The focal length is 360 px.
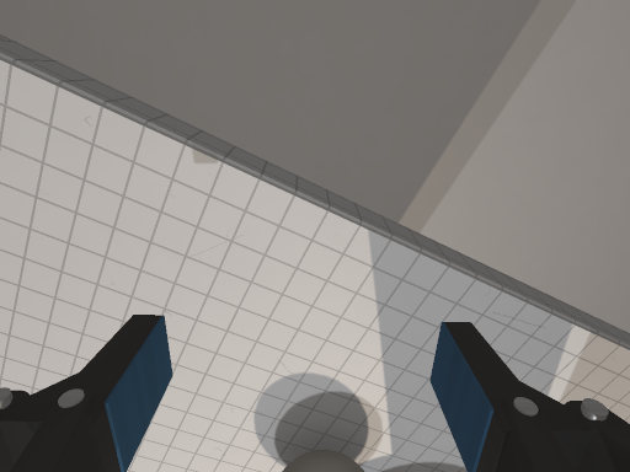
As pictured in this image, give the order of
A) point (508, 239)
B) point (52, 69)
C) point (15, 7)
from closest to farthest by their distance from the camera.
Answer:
1. point (52, 69)
2. point (15, 7)
3. point (508, 239)

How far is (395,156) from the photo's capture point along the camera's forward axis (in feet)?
3.20

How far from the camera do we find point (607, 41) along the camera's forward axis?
87.2 centimetres

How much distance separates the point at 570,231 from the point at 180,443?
121.7 centimetres

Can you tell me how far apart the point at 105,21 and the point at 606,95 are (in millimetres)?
1235

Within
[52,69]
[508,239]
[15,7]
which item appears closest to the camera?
[52,69]

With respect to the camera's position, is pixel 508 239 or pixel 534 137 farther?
pixel 508 239

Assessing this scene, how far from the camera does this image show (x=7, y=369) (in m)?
0.20

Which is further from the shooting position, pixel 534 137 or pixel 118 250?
pixel 534 137

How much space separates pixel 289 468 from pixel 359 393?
59 mm

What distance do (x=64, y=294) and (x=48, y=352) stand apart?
42 mm

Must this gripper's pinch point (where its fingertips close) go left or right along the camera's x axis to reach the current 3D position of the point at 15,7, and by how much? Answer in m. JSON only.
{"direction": "left", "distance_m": 0.668}

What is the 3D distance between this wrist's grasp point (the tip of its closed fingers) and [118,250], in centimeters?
11.1

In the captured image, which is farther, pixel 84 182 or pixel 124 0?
pixel 124 0

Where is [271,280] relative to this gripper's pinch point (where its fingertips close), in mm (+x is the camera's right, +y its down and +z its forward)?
(-18, -13, 68)

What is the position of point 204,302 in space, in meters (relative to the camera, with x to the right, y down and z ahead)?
(-0.057, 0.034, 0.186)

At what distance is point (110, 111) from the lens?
14.6cm

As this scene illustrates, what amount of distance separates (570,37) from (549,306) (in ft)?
3.19

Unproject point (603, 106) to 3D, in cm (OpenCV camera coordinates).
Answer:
(74.8, -33.6, 93.5)

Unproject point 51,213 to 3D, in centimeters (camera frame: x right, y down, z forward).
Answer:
(-11.9, -1.0, 16.3)

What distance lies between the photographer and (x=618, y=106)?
3.071 ft

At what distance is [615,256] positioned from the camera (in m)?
1.12

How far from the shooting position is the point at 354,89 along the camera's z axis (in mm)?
901

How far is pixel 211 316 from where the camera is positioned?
0.621ft

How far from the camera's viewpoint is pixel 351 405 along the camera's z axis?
0.721 ft

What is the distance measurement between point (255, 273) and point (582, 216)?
47.62 inches
